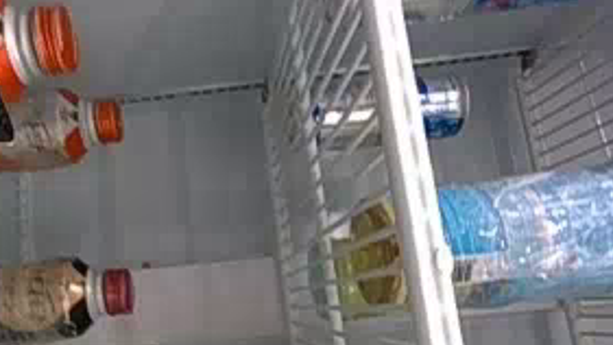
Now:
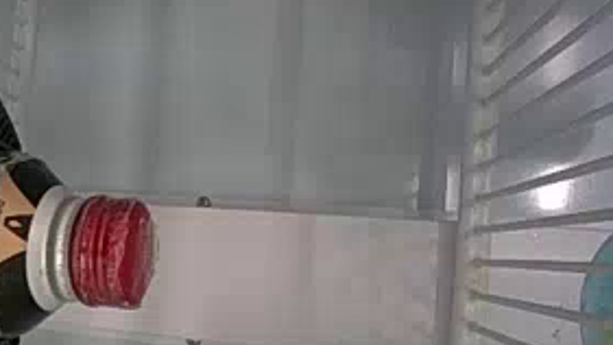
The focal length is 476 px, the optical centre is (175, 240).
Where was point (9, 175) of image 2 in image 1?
[73, 265]
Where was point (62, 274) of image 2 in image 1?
[101, 303]
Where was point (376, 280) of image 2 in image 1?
[245, 293]
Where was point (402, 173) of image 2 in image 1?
[249, 234]
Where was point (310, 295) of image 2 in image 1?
[213, 308]
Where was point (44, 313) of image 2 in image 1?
[92, 322]
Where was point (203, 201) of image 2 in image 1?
[146, 265]
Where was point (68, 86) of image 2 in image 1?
[54, 209]
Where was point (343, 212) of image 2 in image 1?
[223, 259]
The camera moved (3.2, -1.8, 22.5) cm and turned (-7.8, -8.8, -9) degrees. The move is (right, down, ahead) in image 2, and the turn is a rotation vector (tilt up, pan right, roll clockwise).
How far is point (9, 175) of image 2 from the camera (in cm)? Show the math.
Match in image 1: (73, 265)
Lens distortion: small
Corrected for the turn = (73, 265) rotated by (7.8, 8.8, 9) degrees = (150, 190)
Parallax in x = 150 - 9 = 141 px
Pixels from centre = 150 - 175 = -25 px
Depth = (focal length * move right - pixels from centre * move ahead) / parallax = (476 * 3.2 - (-25) * 22.5) / 141 = (1523.2 - (-562.5)) / 141 = 2085.7 / 141 = 14.8 cm
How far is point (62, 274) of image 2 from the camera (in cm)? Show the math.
Match in image 1: (101, 303)
Lens distortion: small
Corrected for the turn = (101, 303) rotated by (7.8, 8.8, 9) degrees = (171, 231)
Parallax in x = 171 - 62 = 109 px
Pixels from centre = 171 - 175 = -4 px
Depth = (focal length * move right - pixels from centre * move ahead) / parallax = (476 * 3.2 - (-4) * 22.5) / 109 = (1523.2 - (-90)) / 109 = 1613.2 / 109 = 14.8 cm
